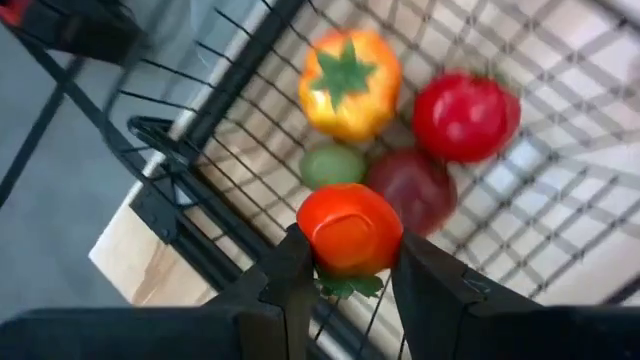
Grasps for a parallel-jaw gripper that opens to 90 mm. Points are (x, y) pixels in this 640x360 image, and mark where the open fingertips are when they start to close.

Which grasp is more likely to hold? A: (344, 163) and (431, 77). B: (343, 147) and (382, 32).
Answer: B

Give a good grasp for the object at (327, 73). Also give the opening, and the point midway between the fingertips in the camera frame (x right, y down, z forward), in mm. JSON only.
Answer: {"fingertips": [[312, 132], [394, 41]], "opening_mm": 90, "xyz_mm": [22, -71, 246]}

